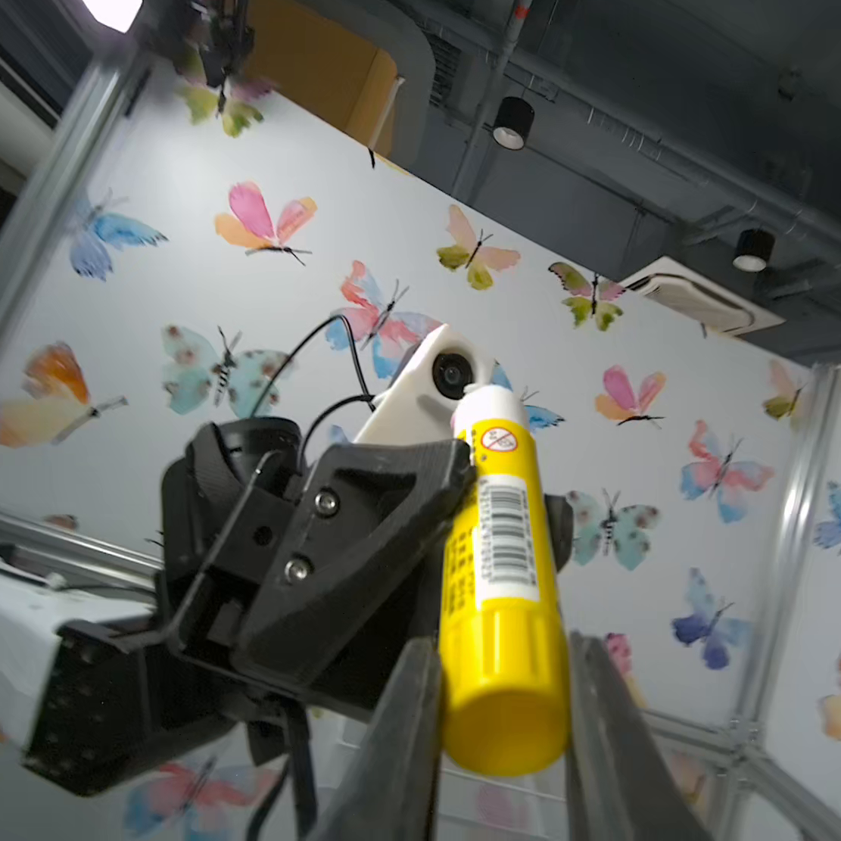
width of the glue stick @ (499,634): 2.2 cm
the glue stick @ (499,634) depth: 8.5 cm
